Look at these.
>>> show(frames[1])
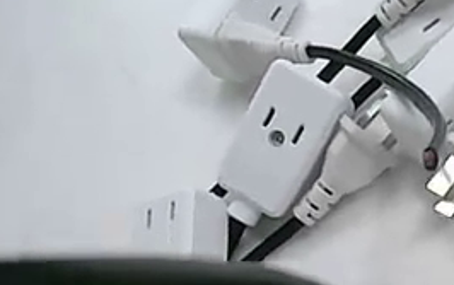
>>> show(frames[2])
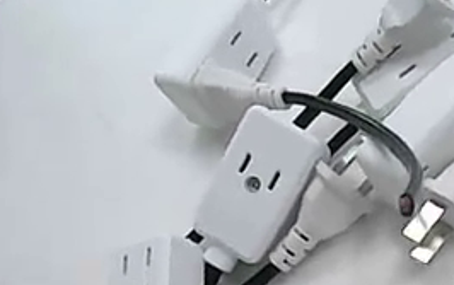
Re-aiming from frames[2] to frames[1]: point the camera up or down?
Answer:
down
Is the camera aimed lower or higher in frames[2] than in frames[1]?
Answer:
higher
